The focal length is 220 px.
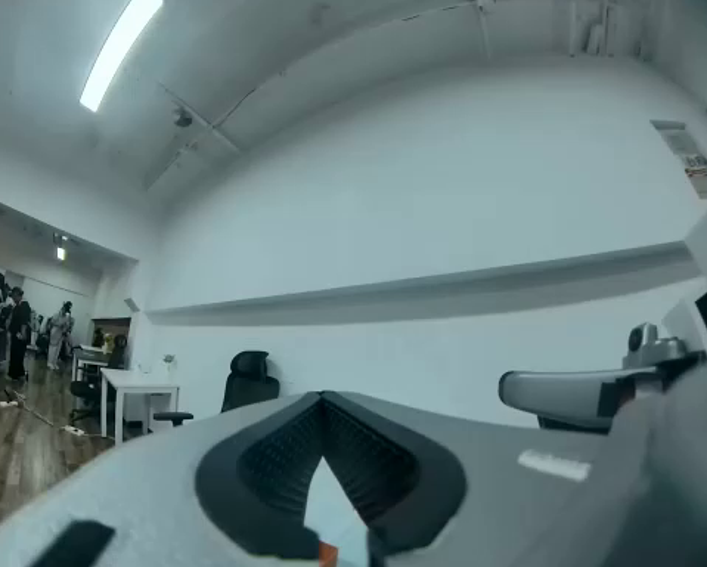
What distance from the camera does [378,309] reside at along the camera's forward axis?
112.3 centimetres

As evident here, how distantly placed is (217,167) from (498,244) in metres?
2.640

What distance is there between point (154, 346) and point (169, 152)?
2.282 m

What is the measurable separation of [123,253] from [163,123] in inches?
63.77

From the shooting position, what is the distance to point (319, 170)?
137.8 centimetres

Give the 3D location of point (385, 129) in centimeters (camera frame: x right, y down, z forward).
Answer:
(23.6, -97.2, 127.3)

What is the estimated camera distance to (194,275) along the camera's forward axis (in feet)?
5.284

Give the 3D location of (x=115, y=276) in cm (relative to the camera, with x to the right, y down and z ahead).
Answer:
(-503.7, -17.5, 314.7)

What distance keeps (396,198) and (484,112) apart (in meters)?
0.788

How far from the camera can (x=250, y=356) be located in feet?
3.986

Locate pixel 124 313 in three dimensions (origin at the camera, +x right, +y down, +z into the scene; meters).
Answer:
(-3.580, 0.482, 2.389)

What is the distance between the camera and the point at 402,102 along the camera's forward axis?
129.7cm

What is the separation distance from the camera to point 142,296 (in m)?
1.972

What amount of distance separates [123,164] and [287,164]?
8.018 feet

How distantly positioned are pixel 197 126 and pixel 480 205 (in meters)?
2.442

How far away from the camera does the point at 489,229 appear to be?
2.945 feet

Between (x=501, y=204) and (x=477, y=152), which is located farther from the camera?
(x=477, y=152)

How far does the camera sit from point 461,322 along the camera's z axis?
96.6cm

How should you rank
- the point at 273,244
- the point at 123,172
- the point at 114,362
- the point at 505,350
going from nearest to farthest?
the point at 505,350
the point at 273,244
the point at 114,362
the point at 123,172

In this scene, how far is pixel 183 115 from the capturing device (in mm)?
1243

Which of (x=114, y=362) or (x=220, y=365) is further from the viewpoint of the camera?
(x=114, y=362)

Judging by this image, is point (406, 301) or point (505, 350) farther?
point (406, 301)

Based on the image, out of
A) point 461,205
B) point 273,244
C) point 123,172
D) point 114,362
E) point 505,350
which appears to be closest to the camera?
point 505,350
